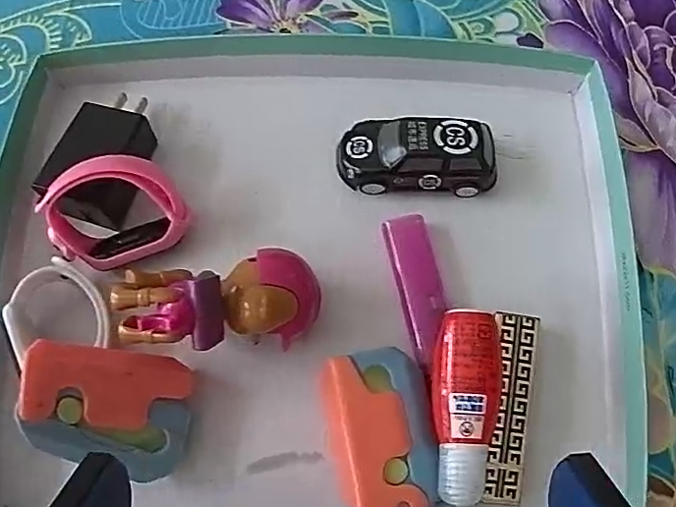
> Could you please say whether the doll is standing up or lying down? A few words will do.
Lying down
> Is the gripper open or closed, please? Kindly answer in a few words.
The gripper is open
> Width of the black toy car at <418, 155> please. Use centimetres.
3.3 centimeters
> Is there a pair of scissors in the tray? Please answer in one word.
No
